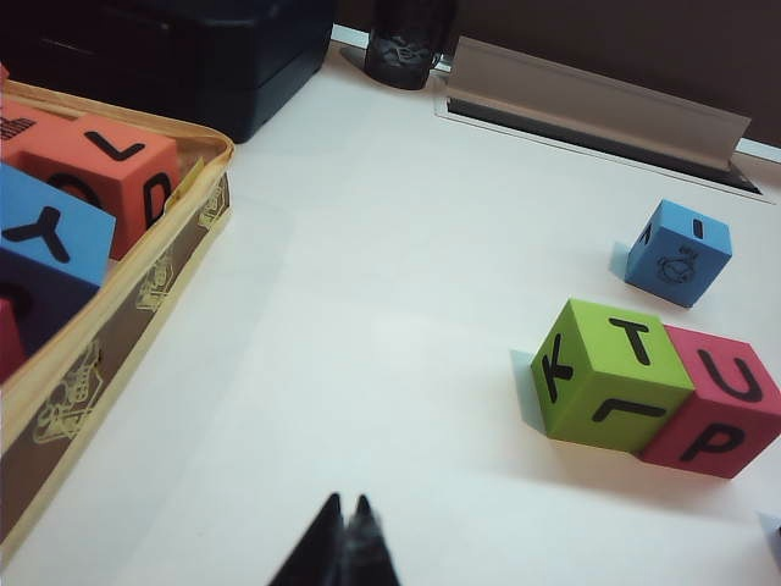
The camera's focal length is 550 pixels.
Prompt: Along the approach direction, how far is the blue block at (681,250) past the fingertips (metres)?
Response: 0.285 m in the pointing direction.

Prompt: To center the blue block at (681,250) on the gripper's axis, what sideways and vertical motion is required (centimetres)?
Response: It's 19.8 cm to the right and 7.9 cm down in the gripper's frame.

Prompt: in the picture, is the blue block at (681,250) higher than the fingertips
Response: Yes.

